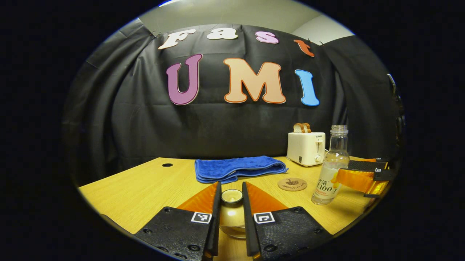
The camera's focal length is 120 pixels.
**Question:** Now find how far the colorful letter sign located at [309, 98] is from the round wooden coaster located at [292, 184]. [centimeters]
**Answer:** 57.5 cm

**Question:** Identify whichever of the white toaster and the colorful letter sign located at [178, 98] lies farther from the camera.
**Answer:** the colorful letter sign

